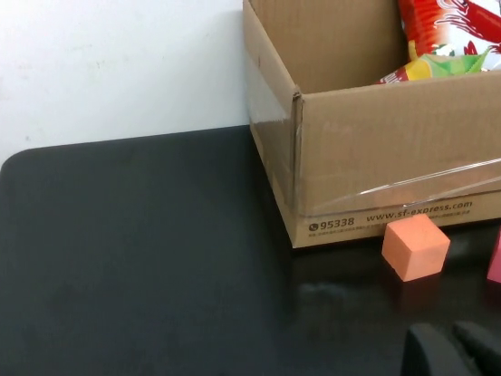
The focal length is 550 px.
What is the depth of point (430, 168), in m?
0.44
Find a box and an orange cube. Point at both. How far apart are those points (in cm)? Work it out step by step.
Box: at (361, 156), depth: about 42.1 cm
Orange cube: at (415, 249), depth: about 43.3 cm
Difference in the image plane: about 8.5 cm
Depth difference = 43.3 - 42.1 = 1.2 cm
Straight-line distance = sqrt(difference in the image plane^2 + depth difference^2) = sqrt(8.5^2 + 1.2^2) = 8.6 cm
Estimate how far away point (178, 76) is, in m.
0.61
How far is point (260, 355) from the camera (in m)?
0.40
